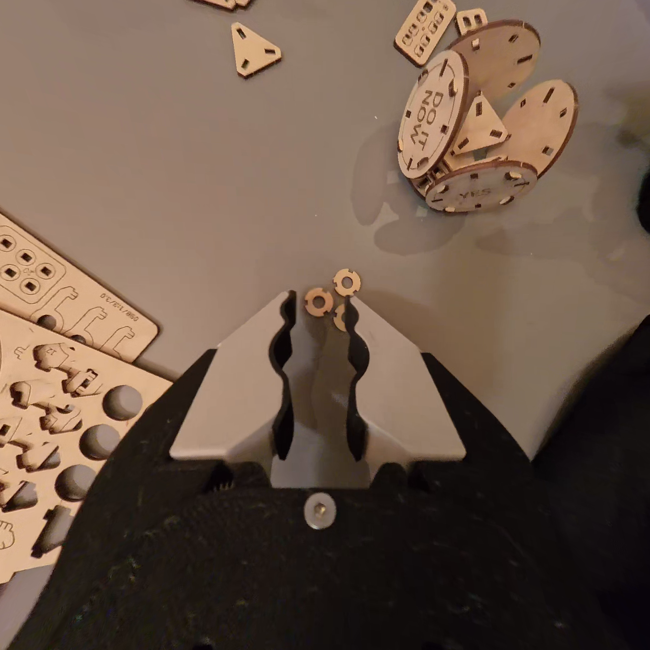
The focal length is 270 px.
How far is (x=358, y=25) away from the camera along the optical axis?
175 mm

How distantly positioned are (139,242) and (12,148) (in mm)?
69

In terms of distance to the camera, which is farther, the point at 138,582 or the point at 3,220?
the point at 3,220

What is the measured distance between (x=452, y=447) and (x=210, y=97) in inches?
8.06

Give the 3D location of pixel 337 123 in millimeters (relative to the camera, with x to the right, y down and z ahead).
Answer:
(8, -126, 171)

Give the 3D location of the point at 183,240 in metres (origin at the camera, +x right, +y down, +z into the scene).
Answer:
(-0.078, -0.047, 0.150)

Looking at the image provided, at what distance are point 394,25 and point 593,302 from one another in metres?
0.249

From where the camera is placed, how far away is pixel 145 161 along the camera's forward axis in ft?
0.480

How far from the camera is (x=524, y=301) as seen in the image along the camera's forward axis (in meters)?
0.202

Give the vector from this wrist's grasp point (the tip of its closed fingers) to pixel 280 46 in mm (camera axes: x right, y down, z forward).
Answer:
(-26, -153, 11)

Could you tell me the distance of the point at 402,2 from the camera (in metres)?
0.182

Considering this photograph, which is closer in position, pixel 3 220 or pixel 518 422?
pixel 3 220

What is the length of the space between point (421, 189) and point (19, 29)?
224 mm

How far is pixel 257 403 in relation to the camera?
0.248ft

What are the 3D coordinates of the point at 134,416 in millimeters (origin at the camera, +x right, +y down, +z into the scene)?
(-97, 47, 139)

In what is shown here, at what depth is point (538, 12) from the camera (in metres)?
0.207

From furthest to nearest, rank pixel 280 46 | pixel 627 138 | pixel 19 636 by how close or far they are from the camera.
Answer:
1. pixel 627 138
2. pixel 280 46
3. pixel 19 636

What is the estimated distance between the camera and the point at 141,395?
140 mm

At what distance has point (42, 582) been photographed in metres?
0.133

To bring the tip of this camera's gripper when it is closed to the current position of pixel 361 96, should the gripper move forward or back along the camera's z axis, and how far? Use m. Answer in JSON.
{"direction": "forward", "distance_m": 0.022}

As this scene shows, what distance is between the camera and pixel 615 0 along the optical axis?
8.86 inches

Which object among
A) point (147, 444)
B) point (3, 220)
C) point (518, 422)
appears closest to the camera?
point (147, 444)

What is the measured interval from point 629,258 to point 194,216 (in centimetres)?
33.3

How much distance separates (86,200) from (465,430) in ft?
0.640

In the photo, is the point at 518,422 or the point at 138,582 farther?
the point at 518,422

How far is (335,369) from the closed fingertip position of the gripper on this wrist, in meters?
0.045

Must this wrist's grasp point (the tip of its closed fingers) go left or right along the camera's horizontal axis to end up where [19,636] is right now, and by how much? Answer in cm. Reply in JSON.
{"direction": "left", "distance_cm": 4.5}
